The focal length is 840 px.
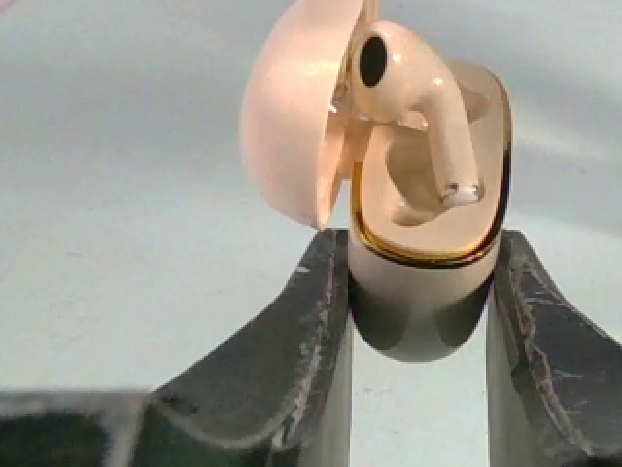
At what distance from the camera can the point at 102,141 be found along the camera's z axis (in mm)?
645

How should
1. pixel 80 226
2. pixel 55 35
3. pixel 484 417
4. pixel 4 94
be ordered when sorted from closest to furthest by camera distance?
pixel 484 417 < pixel 80 226 < pixel 4 94 < pixel 55 35

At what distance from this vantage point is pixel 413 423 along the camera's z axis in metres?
0.467

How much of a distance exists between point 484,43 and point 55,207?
0.378 m

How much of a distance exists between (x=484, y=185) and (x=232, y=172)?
49.9 centimetres

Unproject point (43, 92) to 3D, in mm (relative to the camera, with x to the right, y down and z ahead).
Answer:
(-207, -113, 689)

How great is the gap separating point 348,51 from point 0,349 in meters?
0.445

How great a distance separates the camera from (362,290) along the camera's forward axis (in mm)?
127

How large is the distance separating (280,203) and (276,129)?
12 millimetres

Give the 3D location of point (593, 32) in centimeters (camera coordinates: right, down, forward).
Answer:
(26.1, -18.5, 73.1)

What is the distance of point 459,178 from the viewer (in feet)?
0.399

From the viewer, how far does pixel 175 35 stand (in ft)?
2.433

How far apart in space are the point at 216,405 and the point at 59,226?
0.525 m

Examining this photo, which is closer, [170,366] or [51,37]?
[170,366]

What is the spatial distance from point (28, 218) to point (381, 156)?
507 millimetres

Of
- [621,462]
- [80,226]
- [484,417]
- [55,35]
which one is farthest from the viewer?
[55,35]

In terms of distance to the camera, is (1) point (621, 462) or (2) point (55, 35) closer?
(1) point (621, 462)

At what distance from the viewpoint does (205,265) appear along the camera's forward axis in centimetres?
55.4

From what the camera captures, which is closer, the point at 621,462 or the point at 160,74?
the point at 621,462

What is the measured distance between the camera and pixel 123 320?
0.528 m

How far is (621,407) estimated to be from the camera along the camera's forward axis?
79 millimetres

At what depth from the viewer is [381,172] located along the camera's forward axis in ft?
0.406

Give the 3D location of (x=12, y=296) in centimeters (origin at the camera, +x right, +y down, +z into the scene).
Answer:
(-17.7, 3.6, 54.6)
